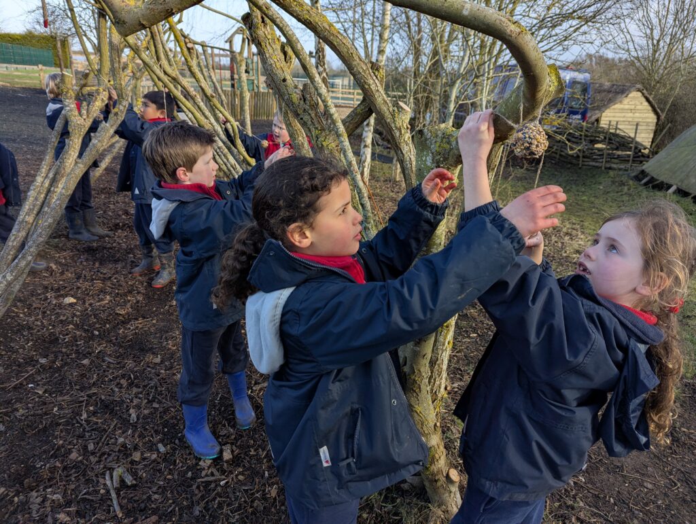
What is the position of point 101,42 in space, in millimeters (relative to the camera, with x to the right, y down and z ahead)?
(-1911, -1702, 3445)

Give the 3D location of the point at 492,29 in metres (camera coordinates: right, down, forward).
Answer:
(0.36, -0.58, 1.10)

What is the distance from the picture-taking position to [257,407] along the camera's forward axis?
2.88 meters

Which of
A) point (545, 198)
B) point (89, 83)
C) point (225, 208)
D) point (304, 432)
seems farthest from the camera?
point (89, 83)

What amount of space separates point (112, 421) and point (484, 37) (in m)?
7.17

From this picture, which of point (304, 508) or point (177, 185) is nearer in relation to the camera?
point (304, 508)

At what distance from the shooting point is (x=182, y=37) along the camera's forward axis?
416cm

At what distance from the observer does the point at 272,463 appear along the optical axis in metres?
2.46

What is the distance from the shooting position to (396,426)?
1379mm

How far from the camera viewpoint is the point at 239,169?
348 centimetres

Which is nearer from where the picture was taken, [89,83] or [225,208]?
[225,208]

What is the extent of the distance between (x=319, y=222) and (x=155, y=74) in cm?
283

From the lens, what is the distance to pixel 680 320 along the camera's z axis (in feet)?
14.2

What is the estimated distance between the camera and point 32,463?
241 cm

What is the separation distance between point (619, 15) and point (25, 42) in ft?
99.7

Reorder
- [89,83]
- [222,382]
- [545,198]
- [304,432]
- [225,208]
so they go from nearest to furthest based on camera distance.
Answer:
[545,198], [304,432], [225,208], [222,382], [89,83]

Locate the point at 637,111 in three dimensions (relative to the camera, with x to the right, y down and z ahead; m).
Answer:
(8.66, -4.51, 13.27)

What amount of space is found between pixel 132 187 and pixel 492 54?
18.5ft

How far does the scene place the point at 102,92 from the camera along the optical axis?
341cm

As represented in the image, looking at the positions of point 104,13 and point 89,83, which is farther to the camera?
point 89,83

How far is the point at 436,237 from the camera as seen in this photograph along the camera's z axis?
5.51ft

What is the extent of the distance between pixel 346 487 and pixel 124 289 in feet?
12.2

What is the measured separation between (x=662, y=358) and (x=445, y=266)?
2.92 ft
